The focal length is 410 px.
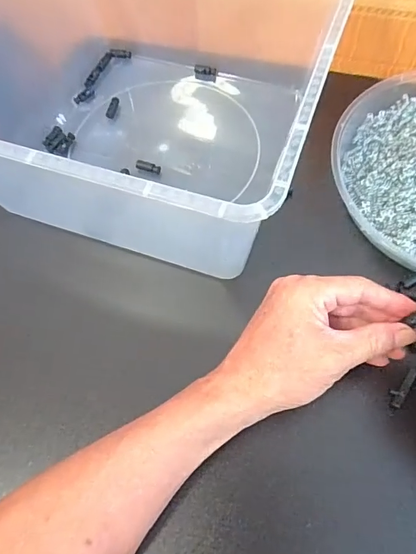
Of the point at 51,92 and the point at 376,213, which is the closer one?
the point at 376,213

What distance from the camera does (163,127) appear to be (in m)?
0.44

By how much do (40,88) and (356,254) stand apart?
45.7 centimetres

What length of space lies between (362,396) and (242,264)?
15.9 centimetres

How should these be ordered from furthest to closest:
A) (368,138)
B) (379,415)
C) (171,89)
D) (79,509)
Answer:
(171,89), (368,138), (379,415), (79,509)

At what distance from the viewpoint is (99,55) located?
48.7cm

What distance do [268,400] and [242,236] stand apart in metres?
0.16

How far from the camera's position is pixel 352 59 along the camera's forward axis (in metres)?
0.44

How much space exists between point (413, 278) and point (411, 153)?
0.400ft

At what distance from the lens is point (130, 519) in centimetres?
24.3

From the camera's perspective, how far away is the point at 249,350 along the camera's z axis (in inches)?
10.43

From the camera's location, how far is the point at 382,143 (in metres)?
0.40

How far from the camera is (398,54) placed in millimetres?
429

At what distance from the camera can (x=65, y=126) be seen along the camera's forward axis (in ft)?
1.45

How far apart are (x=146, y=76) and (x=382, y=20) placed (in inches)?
10.04

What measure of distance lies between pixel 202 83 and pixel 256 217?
308mm

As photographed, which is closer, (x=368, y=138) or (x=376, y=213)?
(x=376, y=213)

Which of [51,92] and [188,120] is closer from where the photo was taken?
[188,120]

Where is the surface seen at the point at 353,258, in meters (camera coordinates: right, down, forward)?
(0.130, -0.017, 0.365)

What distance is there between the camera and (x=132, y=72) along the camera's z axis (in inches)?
18.81

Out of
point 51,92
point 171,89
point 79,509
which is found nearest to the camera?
point 79,509

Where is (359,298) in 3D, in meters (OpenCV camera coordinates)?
(0.099, 0.014, 0.266)

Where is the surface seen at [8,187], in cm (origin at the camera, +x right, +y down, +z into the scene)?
(-17.6, -7.9, 35.9)
